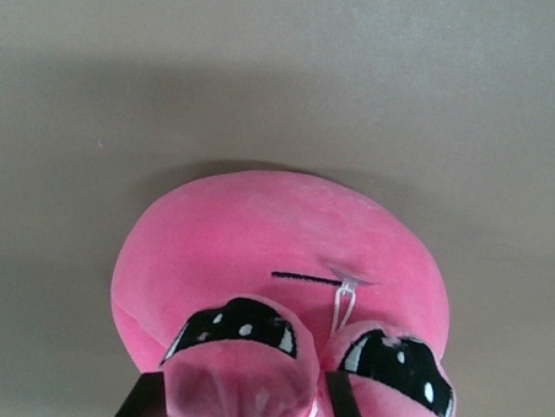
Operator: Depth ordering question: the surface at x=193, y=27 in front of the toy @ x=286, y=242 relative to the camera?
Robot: no
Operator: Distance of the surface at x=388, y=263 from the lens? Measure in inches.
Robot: around 8.8 in
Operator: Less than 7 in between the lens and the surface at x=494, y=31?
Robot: no
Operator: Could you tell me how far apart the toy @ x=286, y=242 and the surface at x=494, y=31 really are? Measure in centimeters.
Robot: around 18.5 cm
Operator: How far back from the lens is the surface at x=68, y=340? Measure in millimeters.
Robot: around 360 mm
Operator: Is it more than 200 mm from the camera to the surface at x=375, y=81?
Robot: yes
